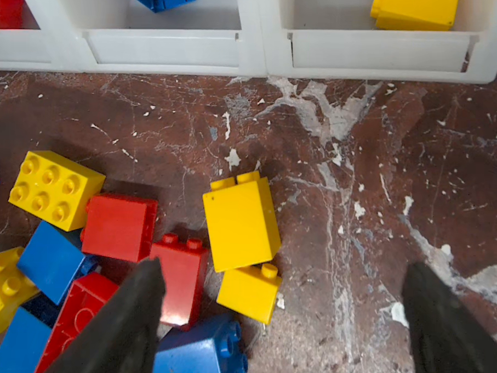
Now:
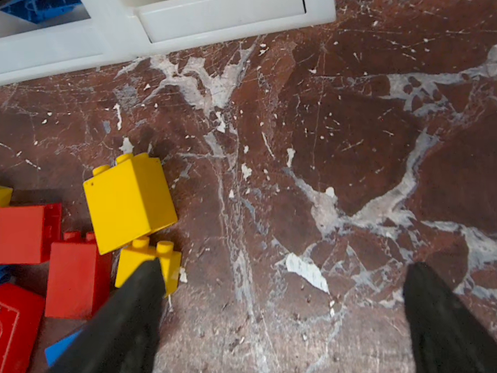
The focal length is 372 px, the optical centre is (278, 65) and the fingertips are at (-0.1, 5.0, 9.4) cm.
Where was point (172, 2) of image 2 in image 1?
[327, 33]
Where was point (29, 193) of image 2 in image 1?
[123, 184]
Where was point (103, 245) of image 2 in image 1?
[220, 262]
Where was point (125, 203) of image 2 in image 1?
[247, 224]
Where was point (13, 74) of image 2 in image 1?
[133, 66]
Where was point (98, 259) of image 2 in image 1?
[200, 271]
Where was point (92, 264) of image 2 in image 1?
[194, 275]
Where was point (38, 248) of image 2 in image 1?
[137, 247]
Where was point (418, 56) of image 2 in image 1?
out of view
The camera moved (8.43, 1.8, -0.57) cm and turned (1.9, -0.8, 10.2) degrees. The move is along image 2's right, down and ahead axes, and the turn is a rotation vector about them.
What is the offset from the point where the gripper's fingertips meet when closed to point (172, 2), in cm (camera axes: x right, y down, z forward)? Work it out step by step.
Match in image 1: (327, 33)
Lens distortion: small
Without the rotation = (327, 33) rotated by (-1.9, 0.8, -10.2) degrees = (327, 37)
Parallax in x = 327 - 172 = 155 px
Pixels from centre = 327 - 278 = 49 px
Depth = (focal length * move right - pixels from centre * move ahead) / parallax = (372 * 8.43 - 49 * (-0.57)) / 155 = (3135.96 - (-27.93)) / 155 = 3163.89 / 155 = 20.4 cm
Right of the camera ~ -5.9 cm
Down from the camera ~ -3.3 cm
From the fingertips = (right, down, depth) - fingertips = (-5.9, -3.3, 20.4) - (-0.1, 5.0, 9.4) = (-5.8, -8.3, 11.0) cm
Would closing now pinch that exact spot? no
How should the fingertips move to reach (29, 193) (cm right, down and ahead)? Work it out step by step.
Match in image 1: (123, 184)
Lens distortion: small
Without the rotation = (123, 184) rotated by (-1.9, 0.8, -10.2) degrees = (152, 222)
Parallax in x = 152 - 29 = 123 px
Pixels from centre = 152 - 278 = -126 px
Depth = (focal length * move right - pixels from centre * move ahead) / parallax = (372 * 8.43 - (-126) * (-0.57)) / 123 = (3135.96 - 71.82) / 123 = 3064.14 / 123 = 24.9 cm
Right of the camera ~ -16.7 cm
Down from the camera ~ 8.0 cm
From the fingertips = (right, down, depth) - fingertips = (-16.7, 8.0, 24.9) - (-0.1, 5.0, 9.4) = (-16.6, 3.0, 15.5) cm
Would closing now pinch that exact spot? no
